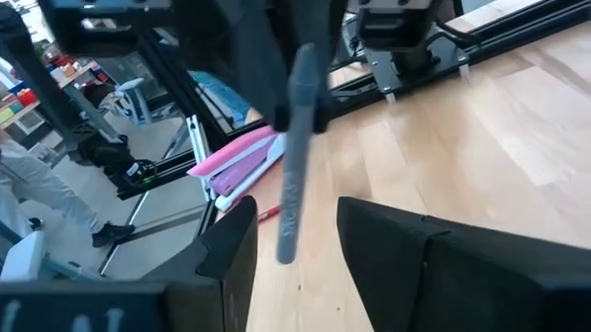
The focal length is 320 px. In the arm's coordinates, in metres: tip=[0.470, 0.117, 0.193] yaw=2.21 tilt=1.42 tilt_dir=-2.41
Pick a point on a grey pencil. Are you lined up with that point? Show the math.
Grey pencil: pixel (294, 154)
Spot straight below the gripper: (306, 205)
Gap right in the image ≈ 0.006 m (as if seen from straight overhead; perspective puts the point's pixel left of the landing spot)
Gap up in the image ≈ -0.003 m
Image right, in the arm's axes = (cos(yaw), sin(yaw)) = (cos(2.21), sin(2.21)) = (-0.597, 0.803)
Image up, in the arm's axes = (-sin(yaw), cos(yaw)) = (-0.803, -0.597)
Move = gap right × image right + gap up × image up = 0.006 × (-0.597, 0.803) + (-0.003) × (-0.803, -0.597) = (-0.001, 0.007) m
Goal = tip + move = (0.470, 0.117) + (-0.001, 0.007) = (0.469, 0.124) m
Distance to move = √((-0.001)² + 0.007²) = 0.007 m
Lined up (within 0.02 m)? 0.007 < 0.02, so yes
